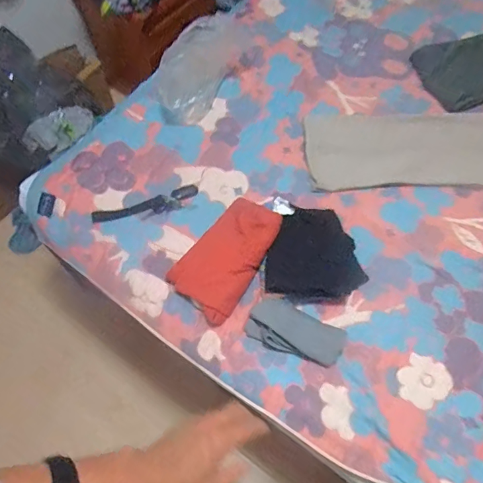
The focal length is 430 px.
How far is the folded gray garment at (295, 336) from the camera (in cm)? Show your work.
Endpoints: (250, 309), (339, 356)
Actual span ≈ 19.9 cm
Span in pixels = √((339 − 250)² + (356 − 309)²) = 101 px
Distance from the camera = focal length × actual span / span in pixels = 430 × 19.9 / 101 = 84.7 cm
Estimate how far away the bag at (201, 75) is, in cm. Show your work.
Endpoints: (229, 13), (167, 121)
Actual span ≈ 33.7 cm
Span in pixels = √((229 − 167)² + (121 − 13)²) = 125 px
Distance from the camera = focal length × actual span / span in pixels = 430 × 33.7 / 125 = 115.9 cm
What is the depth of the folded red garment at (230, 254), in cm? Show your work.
Endpoints: (278, 213), (194, 302)
Actual span ≈ 25.6 cm
Span in pixels = √((278 − 194)² + (302 − 213)²) = 122 px
Distance from the camera = focal length × actual span / span in pixels = 430 × 25.6 / 122 = 90.2 cm
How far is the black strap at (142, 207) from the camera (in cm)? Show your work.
Endpoints: (93, 222), (198, 192)
Actual span ≈ 25.1 cm
Span in pixels = √((198 − 93)² + (222 − 192)²) = 109 px
Distance from the camera = focal length × actual span / span in pixels = 430 × 25.1 / 109 = 99.0 cm
